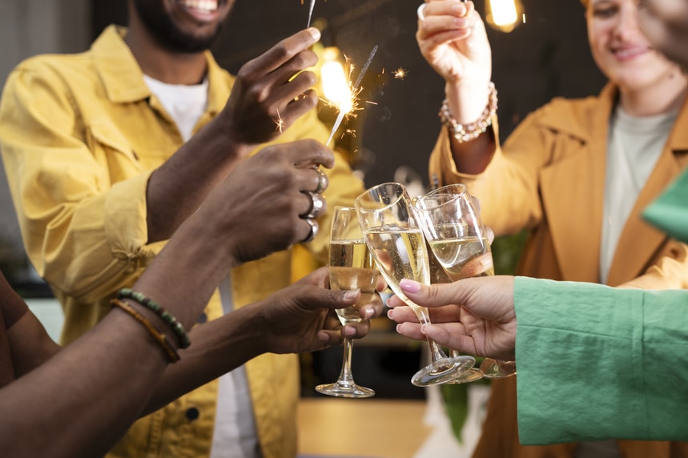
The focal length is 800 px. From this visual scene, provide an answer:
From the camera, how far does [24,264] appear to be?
418 centimetres

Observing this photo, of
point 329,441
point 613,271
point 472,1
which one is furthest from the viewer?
point 329,441

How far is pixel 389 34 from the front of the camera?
1186 millimetres

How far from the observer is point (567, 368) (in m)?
1.07

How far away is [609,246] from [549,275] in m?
0.12

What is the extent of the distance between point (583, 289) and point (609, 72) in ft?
1.84

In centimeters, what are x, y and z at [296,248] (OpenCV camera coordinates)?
(-11, 4, 178)

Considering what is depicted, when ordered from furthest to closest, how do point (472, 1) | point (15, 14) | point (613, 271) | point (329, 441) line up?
1. point (15, 14)
2. point (329, 441)
3. point (613, 271)
4. point (472, 1)

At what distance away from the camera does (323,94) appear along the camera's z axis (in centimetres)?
120

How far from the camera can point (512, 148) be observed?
157 cm

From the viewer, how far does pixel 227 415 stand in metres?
1.57

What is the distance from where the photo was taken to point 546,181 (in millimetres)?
1527

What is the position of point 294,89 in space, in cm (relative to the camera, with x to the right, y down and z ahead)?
(-7, -20, 113)

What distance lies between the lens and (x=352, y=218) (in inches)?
48.2

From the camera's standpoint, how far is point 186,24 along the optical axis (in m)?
1.50

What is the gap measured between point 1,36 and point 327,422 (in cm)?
337

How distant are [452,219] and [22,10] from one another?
14.8ft

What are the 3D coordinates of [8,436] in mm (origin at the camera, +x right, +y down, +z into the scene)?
(-319, 197, 750)

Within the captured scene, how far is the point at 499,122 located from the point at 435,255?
1.11ft

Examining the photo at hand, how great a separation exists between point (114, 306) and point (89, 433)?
0.45 ft

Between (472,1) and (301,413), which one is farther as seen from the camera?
(301,413)

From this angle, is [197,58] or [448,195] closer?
[448,195]

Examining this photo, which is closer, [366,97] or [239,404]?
[366,97]
